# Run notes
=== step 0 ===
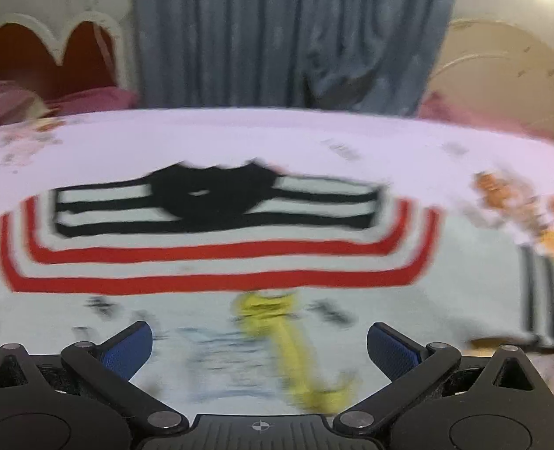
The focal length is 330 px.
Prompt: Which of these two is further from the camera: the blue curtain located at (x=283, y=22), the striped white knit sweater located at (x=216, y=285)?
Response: The blue curtain.

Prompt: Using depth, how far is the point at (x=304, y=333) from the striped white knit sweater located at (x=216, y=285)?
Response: 3.4in.

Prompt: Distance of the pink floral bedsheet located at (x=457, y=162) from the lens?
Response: 19.2in.

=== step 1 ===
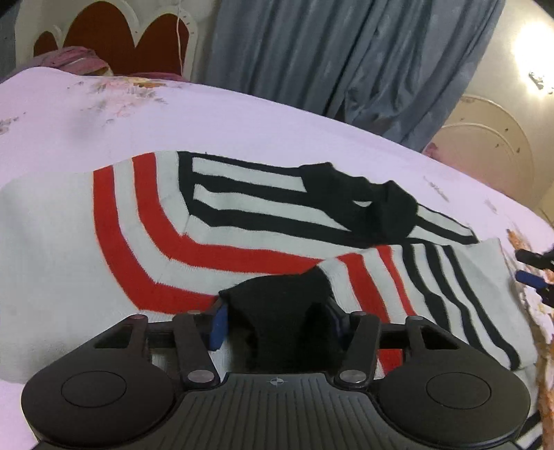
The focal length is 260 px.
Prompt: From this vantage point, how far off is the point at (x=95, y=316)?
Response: 4.5in.

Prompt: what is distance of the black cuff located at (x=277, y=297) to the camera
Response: 5.5in.

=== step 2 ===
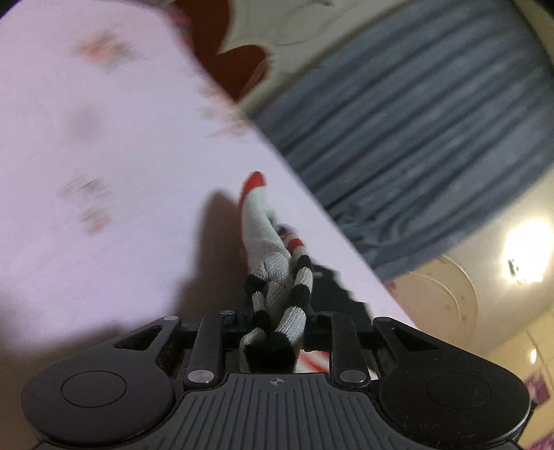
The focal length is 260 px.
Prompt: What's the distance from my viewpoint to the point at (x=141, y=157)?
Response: 7.1in.

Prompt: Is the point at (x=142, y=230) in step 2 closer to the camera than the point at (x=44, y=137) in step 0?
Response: Yes.

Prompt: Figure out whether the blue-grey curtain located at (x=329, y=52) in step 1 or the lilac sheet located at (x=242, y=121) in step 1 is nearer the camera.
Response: The lilac sheet.

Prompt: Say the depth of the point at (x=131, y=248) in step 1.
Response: 6.0in.

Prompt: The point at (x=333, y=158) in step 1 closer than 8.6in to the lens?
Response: No.

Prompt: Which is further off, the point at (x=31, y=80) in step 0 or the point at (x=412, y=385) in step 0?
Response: The point at (x=31, y=80) in step 0.

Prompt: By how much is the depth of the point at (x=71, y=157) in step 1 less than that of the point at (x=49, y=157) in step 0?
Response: 9.0in.

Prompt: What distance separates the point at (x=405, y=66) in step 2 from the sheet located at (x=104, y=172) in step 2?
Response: 64.6in.

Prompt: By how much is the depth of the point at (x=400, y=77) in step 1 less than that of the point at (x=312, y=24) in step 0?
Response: 7.7in.

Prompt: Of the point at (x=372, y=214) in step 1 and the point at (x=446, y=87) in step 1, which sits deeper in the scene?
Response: The point at (x=446, y=87) in step 1.

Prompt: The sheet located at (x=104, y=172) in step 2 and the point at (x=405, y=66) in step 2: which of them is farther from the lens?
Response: The point at (x=405, y=66) in step 2.

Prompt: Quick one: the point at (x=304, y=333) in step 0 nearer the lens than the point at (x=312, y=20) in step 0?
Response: Yes.

